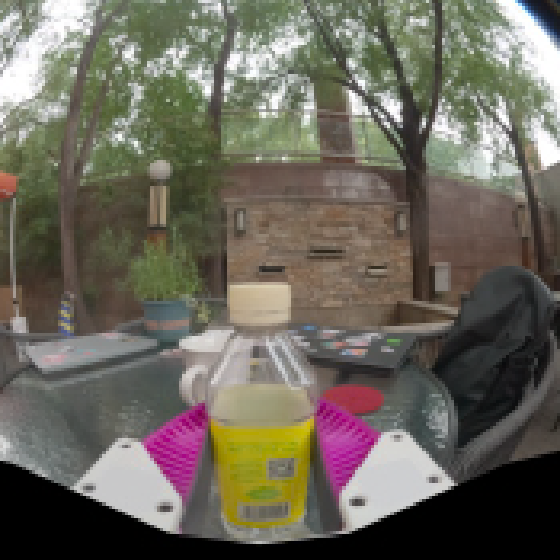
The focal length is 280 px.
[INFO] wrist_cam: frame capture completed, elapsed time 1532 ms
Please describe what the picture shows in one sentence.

The picture shows an outdoor patio with a glass-topped table bearing a bottle, a white cup, laptops and a potted plant, with a black bag on a chair at the right and trees and a stone wall behind.

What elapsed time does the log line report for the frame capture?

The log line reports an elapsed time of 1532 ms.

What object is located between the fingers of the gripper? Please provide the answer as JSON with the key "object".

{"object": "clear plastic bottle with a yellow label and a cream-coloured cap"}

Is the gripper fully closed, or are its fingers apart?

The gripper's fingers are apart.

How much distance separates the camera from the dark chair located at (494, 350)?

About 411 mm.

